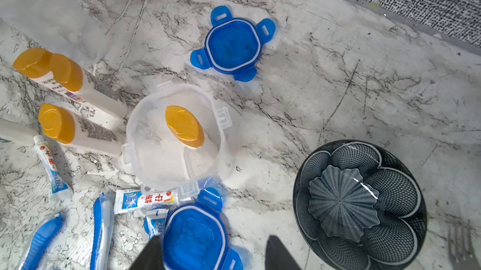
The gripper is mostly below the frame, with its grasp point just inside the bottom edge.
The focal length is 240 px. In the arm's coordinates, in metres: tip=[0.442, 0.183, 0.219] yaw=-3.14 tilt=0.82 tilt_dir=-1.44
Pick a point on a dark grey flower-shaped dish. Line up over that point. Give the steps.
Dark grey flower-shaped dish: pixel (369, 248)
Where the gripper would land: (238, 223)
Gap right in the picture ≈ 0.131 m
Gap up in the picture ≈ -0.018 m
Picture right, in the arm's axes = (cos(yaw), sin(yaw)) = (cos(-3.14), sin(-3.14)) = (-1.000, -0.002)
Picture up, in the arm's axes = (-sin(yaw), cos(yaw)) = (0.002, -1.000)
Move = gap right × picture right + gap up × picture up = 0.131 × (-1.000, -0.002) + (-0.018) × (0.002, -1.000) = (-0.131, 0.018) m
Goal = tip + move = (0.442, 0.183) + (-0.131, 0.018) = (0.311, 0.201) m
Length of the move = √((-0.131)² + 0.018²) = 0.132 m
Lined up to begin with (within 0.02 m)? 0.132 ≥ 0.02, so no
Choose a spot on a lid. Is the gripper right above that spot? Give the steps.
Lid: pixel (56, 118)
Where the gripper would land: (238, 223)
Gap right in the picture ≈ -0.170 m
Gap up in the picture ≈ 0.090 m
Picture right, in the arm's axes = (cos(yaw), sin(yaw)) = (cos(-3.14), sin(-3.14)) = (-1.000, -0.002)
Picture up, in the arm's axes = (-sin(yaw), cos(yaw)) = (0.002, -1.000)
Move = gap right × picture right + gap up × picture up = -0.170 × (-1.000, -0.002) + 0.090 × (0.002, -1.000) = (0.170, -0.090) m
Goal = tip + move = (0.442, 0.183) + (0.170, -0.090) = (0.612, 0.093) m
Length of the move = √(0.170² + (-0.090)²) = 0.192 m
Lined up (within 0.02 m)? 0.192 ≥ 0.02, so no
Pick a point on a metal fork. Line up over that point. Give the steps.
Metal fork: pixel (461, 251)
Where the gripper would land: (238, 223)
Gap right in the picture ≈ 0.233 m
Gap up in the picture ≈ -0.021 m
Picture right, in the arm's axes = (cos(yaw), sin(yaw)) = (cos(-3.14), sin(-3.14)) = (-1.000, -0.002)
Picture up, in the arm's axes = (-sin(yaw), cos(yaw)) = (0.002, -1.000)
Move = gap right × picture right + gap up × picture up = 0.233 × (-1.000, -0.002) + (-0.021) × (0.002, -1.000) = (-0.233, 0.021) m
Goal = tip + move = (0.442, 0.183) + (-0.233, 0.021) = (0.209, 0.204) m
Length of the move = √((-0.233)² + 0.021²) = 0.234 m
Lined up to begin with (within 0.02 m)? 0.234 ≥ 0.02, so no
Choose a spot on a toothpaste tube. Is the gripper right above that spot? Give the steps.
Toothpaste tube: pixel (61, 190)
Where the gripper would land: (238, 223)
Gap right in the picture ≈ -0.242 m
Gap up in the picture ≈ 0.034 m
Picture right, in the arm's axes = (cos(yaw), sin(yaw)) = (cos(-3.14), sin(-3.14)) = (-1.000, -0.002)
Picture up, in the arm's axes = (-sin(yaw), cos(yaw)) = (0.002, -1.000)
Move = gap right × picture right + gap up × picture up = -0.242 × (-1.000, -0.002) + 0.034 × (0.002, -1.000) = (0.242, -0.034) m
Goal = tip + move = (0.442, 0.183) + (0.242, -0.034) = (0.684, 0.149) m
Length of the move = √(0.242² + (-0.034)²) = 0.244 m
Lined up (within 0.02 m)? 0.244 ≥ 0.02, so no
